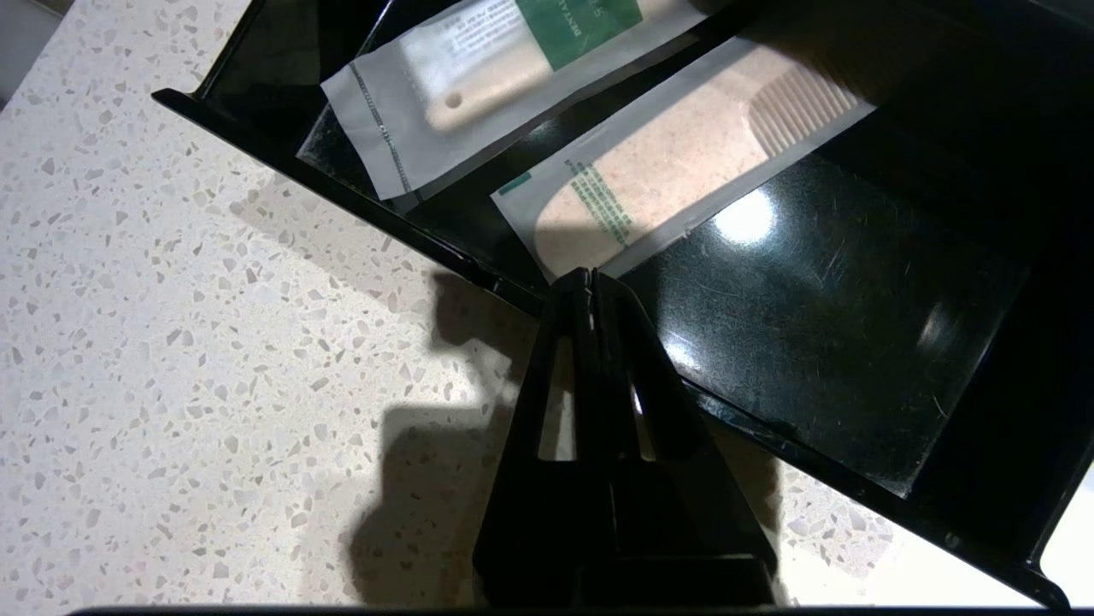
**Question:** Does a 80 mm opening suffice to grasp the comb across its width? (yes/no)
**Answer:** yes

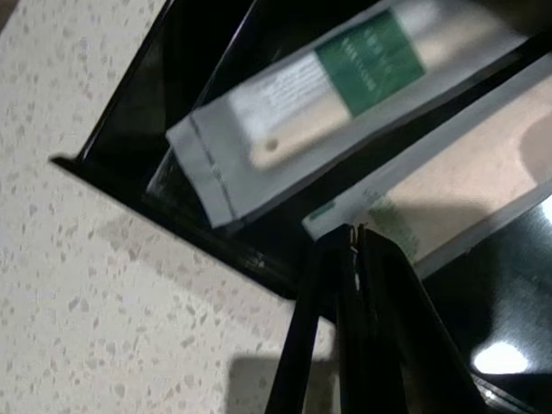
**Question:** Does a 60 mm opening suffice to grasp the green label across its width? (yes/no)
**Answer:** yes

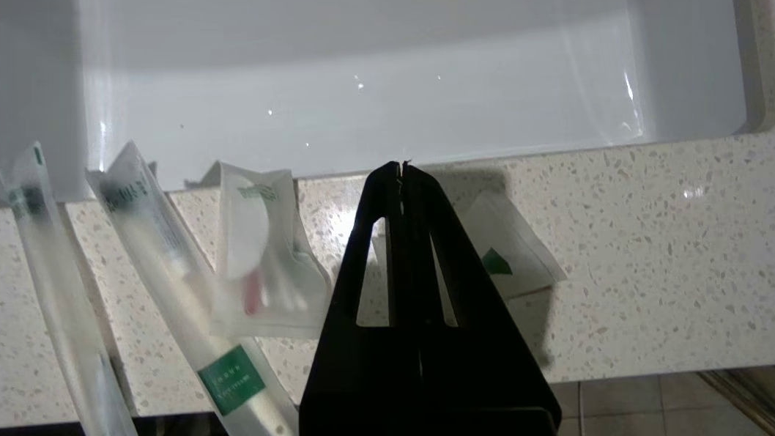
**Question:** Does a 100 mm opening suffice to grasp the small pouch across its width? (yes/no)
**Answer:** yes

